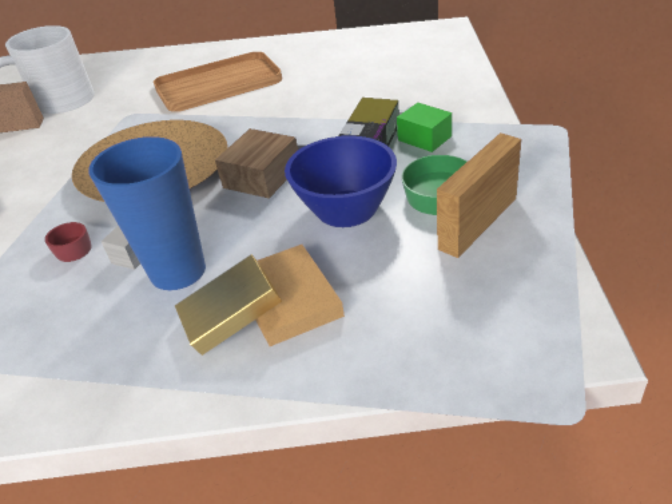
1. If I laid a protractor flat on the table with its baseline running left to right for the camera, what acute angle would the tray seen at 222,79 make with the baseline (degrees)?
25°
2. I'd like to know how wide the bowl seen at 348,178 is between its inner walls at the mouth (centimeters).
9.0 cm
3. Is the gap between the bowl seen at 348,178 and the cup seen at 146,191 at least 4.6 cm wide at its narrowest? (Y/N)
Y
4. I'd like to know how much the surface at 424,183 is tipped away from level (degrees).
1°
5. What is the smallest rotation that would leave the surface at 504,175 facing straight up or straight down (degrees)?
90°
